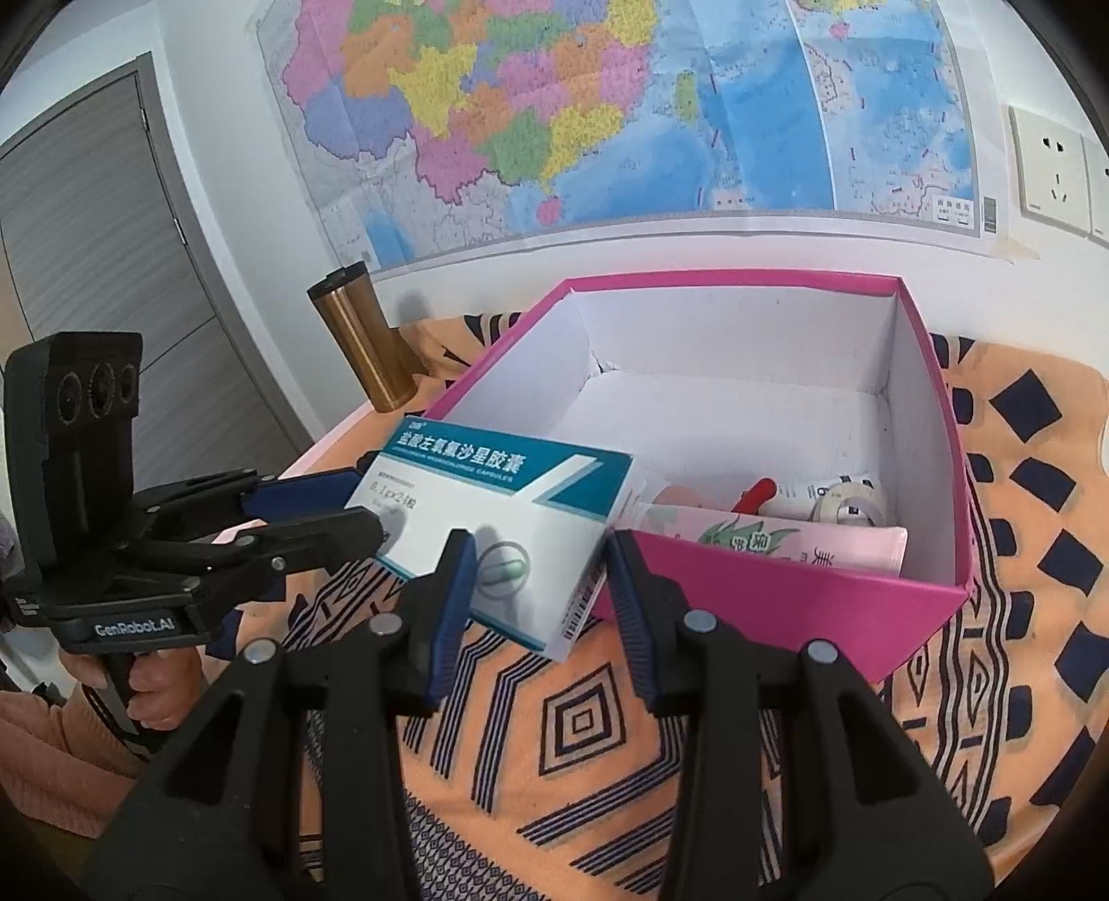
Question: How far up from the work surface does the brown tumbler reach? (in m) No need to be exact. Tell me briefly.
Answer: As it sits, the brown tumbler is 0.18 meters tall.

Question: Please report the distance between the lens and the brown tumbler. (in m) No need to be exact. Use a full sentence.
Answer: Along the camera's viewing axis, the brown tumbler is 0.46 meters out.

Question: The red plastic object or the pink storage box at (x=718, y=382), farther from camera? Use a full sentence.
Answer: Between the pink storage box at (x=718, y=382) and the red plastic object, the one that lies farther from the camera is the pink storage box.

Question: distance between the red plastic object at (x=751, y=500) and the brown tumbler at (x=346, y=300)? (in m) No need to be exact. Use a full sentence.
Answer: The distance of the red plastic object at (x=751, y=500) from the brown tumbler at (x=346, y=300) is about 0.47 meters.

